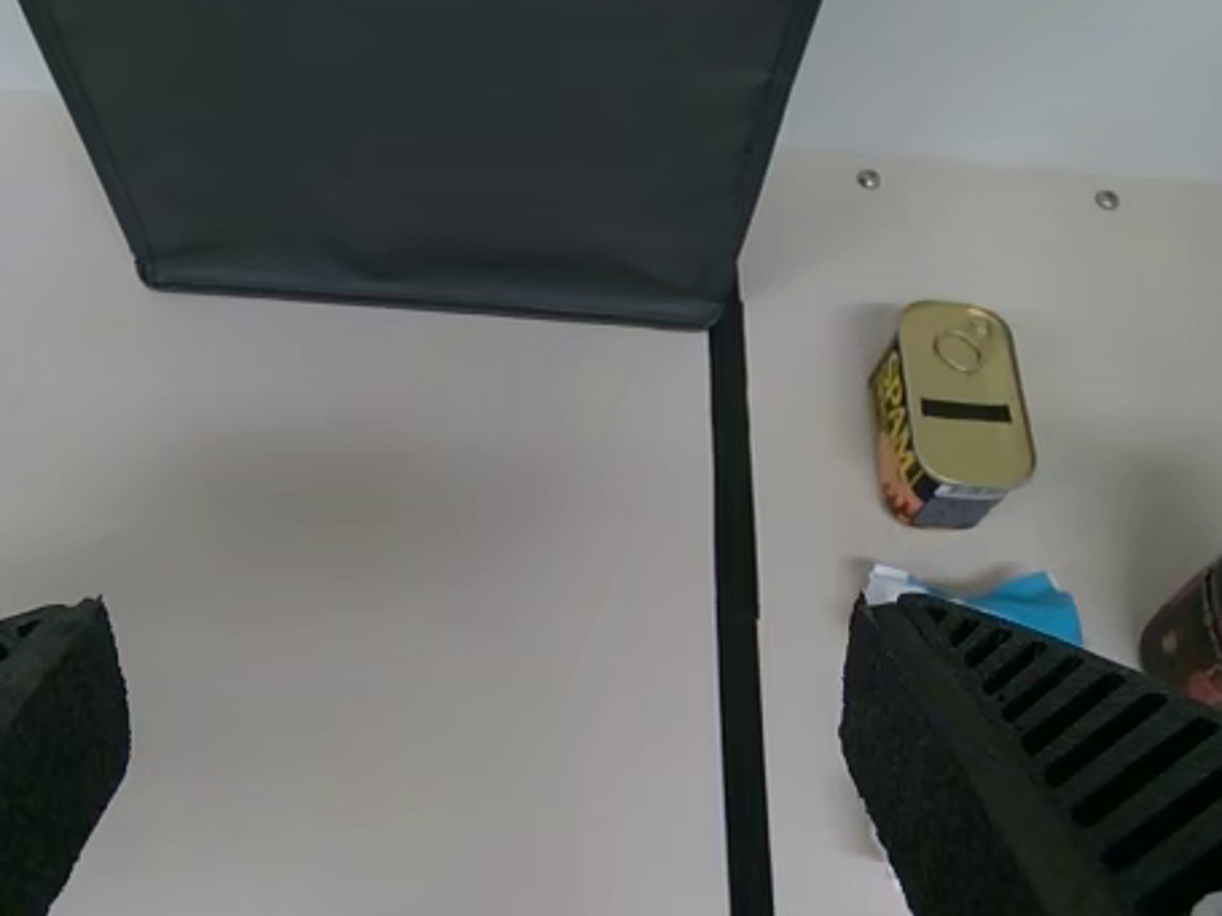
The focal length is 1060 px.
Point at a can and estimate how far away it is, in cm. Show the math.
Location: (954, 452)
Opposite edges: (941, 303), (963, 527)
Size in the image = √((963 − 941)² + (527 − 303)²) = 225 px
Physical size ≈ 10.7 cm
Distance = focal length × physical size / size in the image = 1060 × 10.7 / 225 = 50.4 cm
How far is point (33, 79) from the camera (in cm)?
56.6
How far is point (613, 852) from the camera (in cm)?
42.5
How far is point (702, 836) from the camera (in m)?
0.431
